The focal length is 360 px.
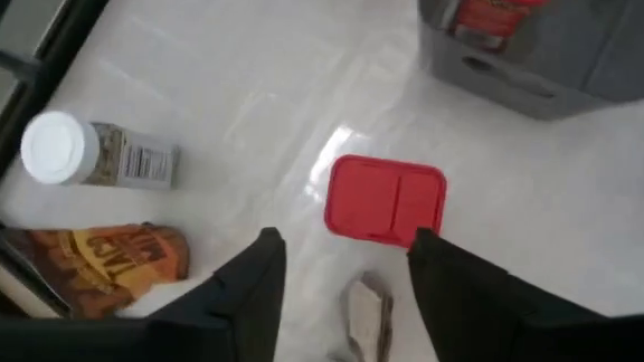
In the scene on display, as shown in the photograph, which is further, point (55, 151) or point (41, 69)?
point (41, 69)

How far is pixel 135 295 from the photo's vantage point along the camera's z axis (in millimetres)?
246

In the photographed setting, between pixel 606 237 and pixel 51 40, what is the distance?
0.467 metres

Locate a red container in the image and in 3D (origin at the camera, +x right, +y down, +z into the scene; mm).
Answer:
(385, 198), at (35, 10, 201)

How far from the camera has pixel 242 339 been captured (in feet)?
0.205

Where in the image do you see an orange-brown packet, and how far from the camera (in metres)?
(98, 264), 0.236 metres

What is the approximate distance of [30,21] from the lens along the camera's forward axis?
312 millimetres

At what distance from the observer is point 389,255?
0.890ft

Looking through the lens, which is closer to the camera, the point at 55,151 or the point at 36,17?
the point at 55,151

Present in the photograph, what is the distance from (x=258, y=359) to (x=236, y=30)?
27.1 centimetres

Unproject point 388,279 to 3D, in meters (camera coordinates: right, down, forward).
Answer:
(0.050, 0.074, 0.271)

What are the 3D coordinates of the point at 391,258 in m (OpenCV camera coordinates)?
(0.052, 0.058, 0.271)

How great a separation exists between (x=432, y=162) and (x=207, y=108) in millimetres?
180

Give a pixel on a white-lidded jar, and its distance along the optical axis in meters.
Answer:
(87, 152), 0.219 meters

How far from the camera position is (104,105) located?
0.302 meters

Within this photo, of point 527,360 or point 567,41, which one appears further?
point 567,41

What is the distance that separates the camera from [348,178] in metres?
0.204

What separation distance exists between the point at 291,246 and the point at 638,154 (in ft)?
0.825

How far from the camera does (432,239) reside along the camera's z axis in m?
0.097

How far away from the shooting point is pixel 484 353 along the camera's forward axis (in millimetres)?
68
